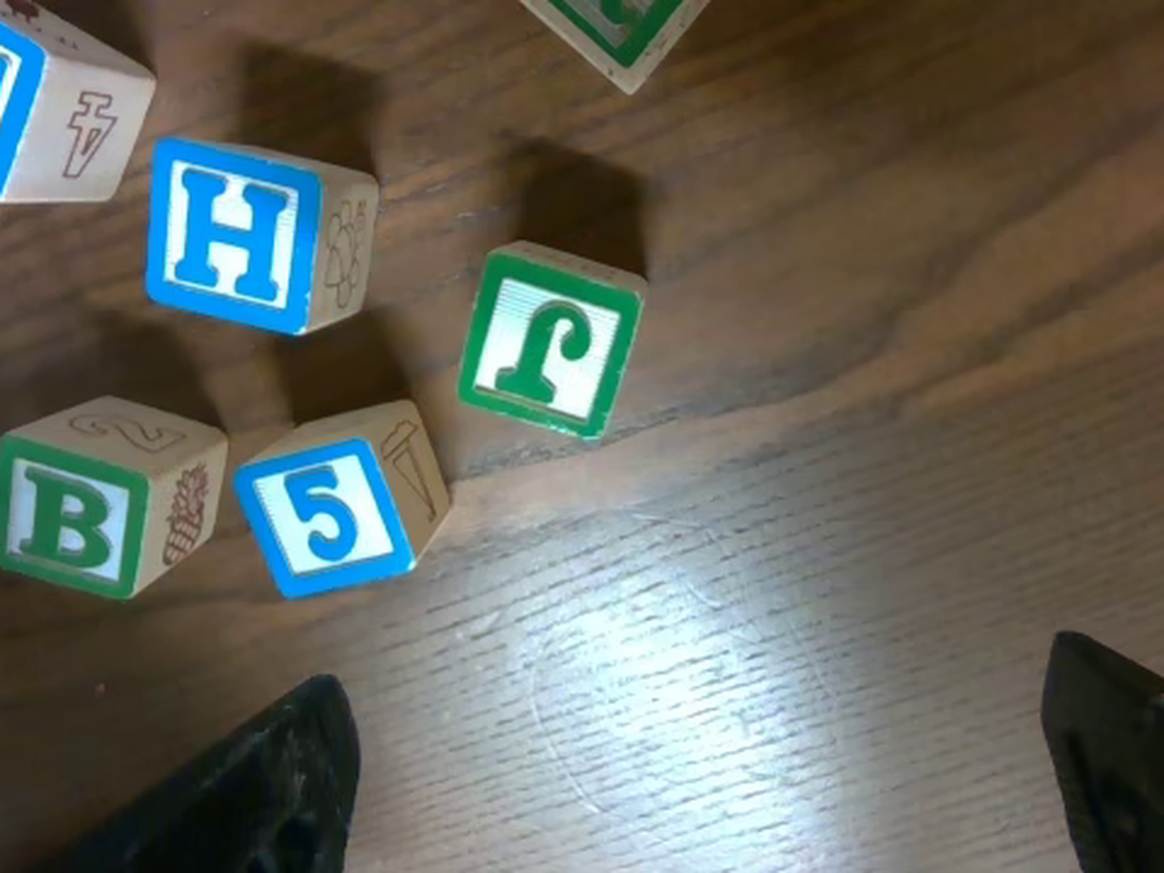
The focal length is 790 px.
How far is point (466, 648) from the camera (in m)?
0.203
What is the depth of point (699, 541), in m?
0.195
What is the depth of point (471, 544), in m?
0.194
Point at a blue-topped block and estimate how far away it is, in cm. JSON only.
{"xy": [263, 214], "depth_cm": 14.1}
